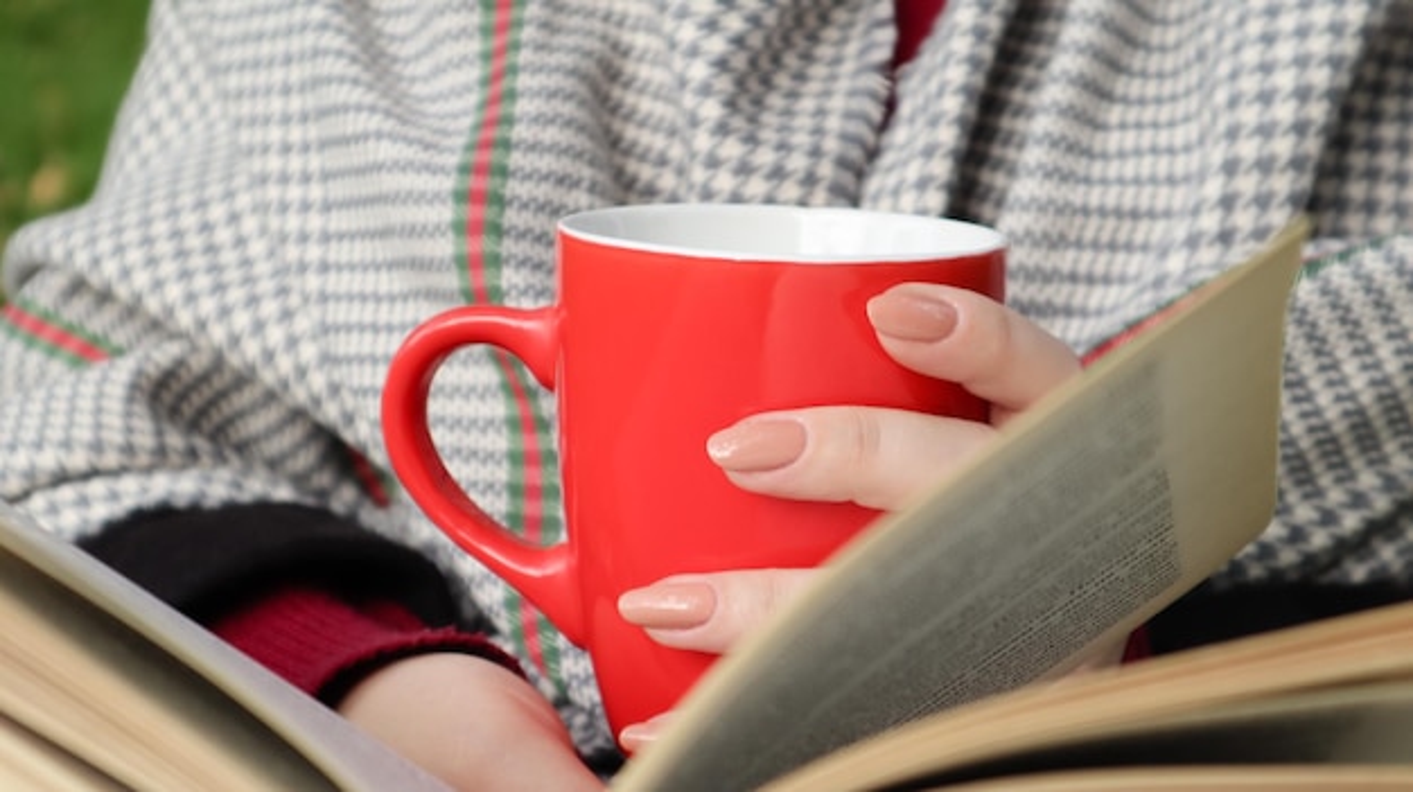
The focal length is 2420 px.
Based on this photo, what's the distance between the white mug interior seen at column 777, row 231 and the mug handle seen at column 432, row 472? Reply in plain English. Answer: The actual distance between the white mug interior seen at column 777, row 231 and the mug handle seen at column 432, row 472 is close to 8.7 cm.
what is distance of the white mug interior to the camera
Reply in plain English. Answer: The distance from the camera to the white mug interior comes out to 48.3 cm.
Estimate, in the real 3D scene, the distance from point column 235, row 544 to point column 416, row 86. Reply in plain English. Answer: Measured in 3D, the distance from point column 235, row 544 to point column 416, row 86 is 14.1 cm.
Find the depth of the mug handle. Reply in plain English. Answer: Measured from the camera, the mug handle is 44.9 cm away.
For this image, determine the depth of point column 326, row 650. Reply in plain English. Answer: Point column 326, row 650 is at a depth of 50.5 cm.
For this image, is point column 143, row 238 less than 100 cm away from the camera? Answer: yes
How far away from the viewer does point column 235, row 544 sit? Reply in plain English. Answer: By my estimate, point column 235, row 544 is 52.8 cm from the camera.
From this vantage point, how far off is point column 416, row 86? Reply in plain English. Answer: The scene depth at point column 416, row 86 is 61.0 cm.
